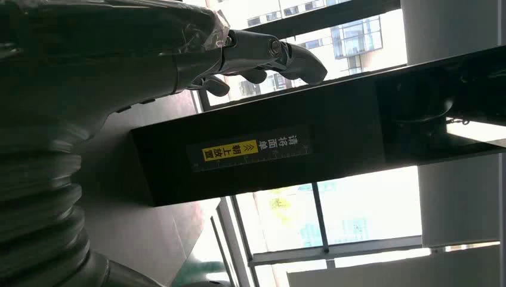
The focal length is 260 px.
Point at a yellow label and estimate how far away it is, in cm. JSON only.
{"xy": [244, 147], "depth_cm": 37.6}
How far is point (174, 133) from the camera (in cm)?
38.7
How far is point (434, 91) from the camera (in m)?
0.32
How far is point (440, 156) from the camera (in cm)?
33.7
